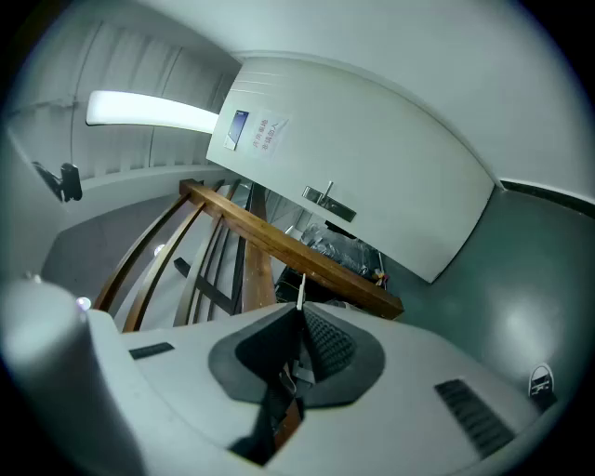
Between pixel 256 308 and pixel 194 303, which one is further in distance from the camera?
pixel 194 303

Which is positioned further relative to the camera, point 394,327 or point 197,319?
point 197,319

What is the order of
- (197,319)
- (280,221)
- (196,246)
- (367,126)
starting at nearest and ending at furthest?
(367,126) < (197,319) < (196,246) < (280,221)

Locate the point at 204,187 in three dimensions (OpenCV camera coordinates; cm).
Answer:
(-92.6, -48.1, 120.5)

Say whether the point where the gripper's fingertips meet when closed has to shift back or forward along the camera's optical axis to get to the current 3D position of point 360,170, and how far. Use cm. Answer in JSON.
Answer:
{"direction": "forward", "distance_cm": 61.2}

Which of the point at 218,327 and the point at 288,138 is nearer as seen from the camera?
the point at 218,327

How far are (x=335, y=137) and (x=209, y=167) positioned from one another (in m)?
1.559

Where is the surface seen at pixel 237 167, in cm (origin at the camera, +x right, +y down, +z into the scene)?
(-44.1, -49.4, 91.5)

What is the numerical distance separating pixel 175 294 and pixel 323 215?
2278mm

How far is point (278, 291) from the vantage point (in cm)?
136.0

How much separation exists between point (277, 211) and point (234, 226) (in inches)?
145.65

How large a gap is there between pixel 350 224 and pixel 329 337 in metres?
0.838

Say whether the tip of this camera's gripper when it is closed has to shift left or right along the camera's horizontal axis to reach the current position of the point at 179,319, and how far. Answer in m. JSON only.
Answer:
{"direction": "left", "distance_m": 0.477}

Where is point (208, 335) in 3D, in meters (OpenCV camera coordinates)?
(-0.044, 0.049, 0.054)

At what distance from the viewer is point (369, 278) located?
1533 mm

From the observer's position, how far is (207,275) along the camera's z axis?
201.5cm

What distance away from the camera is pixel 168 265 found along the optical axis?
177.9 cm

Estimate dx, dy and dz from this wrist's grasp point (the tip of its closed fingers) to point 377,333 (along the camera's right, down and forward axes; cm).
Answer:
(4.8, -0.2, -4.8)

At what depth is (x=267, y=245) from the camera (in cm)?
106.8

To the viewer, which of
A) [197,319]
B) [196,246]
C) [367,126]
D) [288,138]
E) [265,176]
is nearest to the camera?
[367,126]

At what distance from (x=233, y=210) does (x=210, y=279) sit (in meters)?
1.548

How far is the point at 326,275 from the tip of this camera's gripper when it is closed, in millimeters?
959

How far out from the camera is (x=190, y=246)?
2181mm

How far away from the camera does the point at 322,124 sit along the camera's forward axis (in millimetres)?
680

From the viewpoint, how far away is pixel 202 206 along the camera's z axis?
41.91 inches

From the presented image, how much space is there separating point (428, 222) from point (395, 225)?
0.224 m

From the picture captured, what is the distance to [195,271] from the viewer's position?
614 mm
